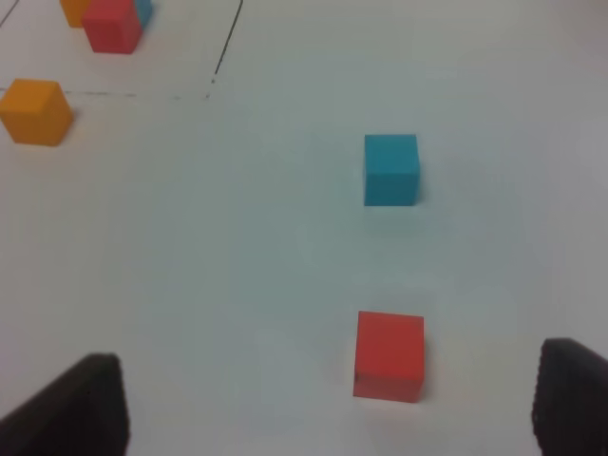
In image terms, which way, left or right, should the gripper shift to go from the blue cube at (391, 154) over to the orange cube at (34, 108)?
left
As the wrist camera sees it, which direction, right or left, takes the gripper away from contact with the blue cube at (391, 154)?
left
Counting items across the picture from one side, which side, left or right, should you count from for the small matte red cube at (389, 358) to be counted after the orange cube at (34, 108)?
left
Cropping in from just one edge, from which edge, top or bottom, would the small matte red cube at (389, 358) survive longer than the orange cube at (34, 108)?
top
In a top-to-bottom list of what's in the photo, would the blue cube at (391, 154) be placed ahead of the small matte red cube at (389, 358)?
yes
